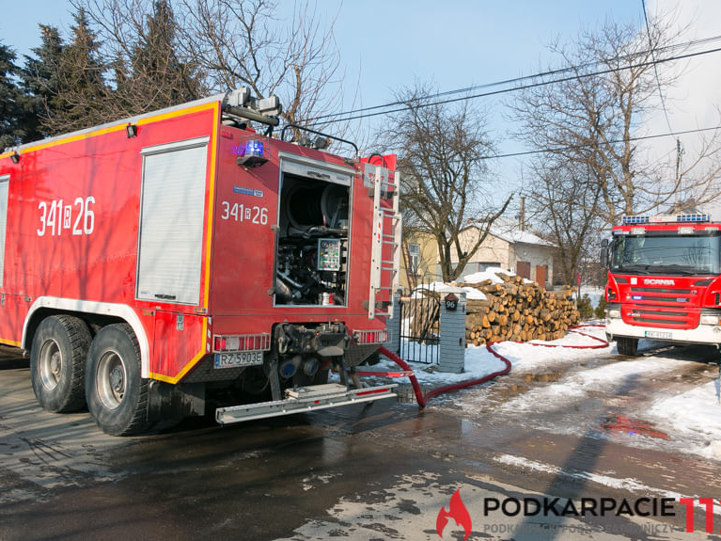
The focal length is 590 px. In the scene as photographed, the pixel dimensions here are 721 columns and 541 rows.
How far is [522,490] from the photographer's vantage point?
5.17m

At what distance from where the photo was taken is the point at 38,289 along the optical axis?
25.6 ft

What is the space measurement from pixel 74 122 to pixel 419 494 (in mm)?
15168

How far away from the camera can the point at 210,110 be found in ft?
18.6

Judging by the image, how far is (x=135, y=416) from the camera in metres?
6.08

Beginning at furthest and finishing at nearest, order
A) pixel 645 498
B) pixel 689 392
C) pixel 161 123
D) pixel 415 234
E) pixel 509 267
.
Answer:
pixel 509 267 → pixel 415 234 → pixel 689 392 → pixel 161 123 → pixel 645 498

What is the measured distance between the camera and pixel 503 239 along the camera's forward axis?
42.9 meters

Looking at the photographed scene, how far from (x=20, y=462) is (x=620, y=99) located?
79.7ft

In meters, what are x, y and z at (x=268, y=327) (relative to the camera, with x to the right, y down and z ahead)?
(-0.93, 0.58, 6.01)

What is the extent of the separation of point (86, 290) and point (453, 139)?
22.8 meters

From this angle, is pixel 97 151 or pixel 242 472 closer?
pixel 242 472

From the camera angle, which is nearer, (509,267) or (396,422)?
(396,422)

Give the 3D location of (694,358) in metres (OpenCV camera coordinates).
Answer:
(8.18, 2.17, 14.58)

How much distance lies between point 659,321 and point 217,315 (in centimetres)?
1090

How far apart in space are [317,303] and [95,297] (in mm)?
2546

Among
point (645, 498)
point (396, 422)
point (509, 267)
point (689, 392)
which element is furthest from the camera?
point (509, 267)

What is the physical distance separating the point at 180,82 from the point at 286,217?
808 centimetres

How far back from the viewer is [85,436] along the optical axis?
643cm

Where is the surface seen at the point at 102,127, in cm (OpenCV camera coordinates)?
(-303, -168, 697)

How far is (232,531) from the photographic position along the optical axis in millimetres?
4157

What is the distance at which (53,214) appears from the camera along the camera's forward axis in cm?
765

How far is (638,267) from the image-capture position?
13.5 m

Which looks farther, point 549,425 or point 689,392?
point 689,392
